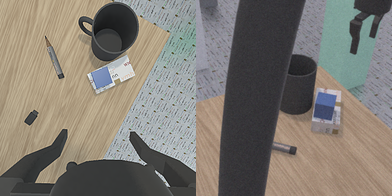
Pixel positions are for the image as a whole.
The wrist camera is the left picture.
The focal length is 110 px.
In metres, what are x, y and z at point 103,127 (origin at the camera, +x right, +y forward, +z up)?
(0.019, 0.373, -0.098)

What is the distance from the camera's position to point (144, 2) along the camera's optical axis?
1099 millimetres

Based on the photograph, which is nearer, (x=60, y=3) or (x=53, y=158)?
(x=53, y=158)

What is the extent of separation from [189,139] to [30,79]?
179.7 centimetres

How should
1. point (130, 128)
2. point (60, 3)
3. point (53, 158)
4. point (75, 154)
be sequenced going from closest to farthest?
point (53, 158) → point (60, 3) → point (75, 154) → point (130, 128)

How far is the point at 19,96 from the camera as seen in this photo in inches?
13.19

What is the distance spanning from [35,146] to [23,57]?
289 mm

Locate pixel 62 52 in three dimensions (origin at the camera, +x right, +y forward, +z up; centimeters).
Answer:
(-10.4, 32.1, 13.2)

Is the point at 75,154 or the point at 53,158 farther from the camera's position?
the point at 75,154

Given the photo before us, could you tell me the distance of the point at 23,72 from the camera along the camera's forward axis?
0.323m

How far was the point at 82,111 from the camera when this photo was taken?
14.08 inches

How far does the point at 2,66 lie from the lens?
1.035 feet

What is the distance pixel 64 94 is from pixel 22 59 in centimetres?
15.8

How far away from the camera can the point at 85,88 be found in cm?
34.5

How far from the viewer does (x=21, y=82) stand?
0.327m

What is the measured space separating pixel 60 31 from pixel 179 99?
1.451 m

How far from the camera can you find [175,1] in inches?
44.02
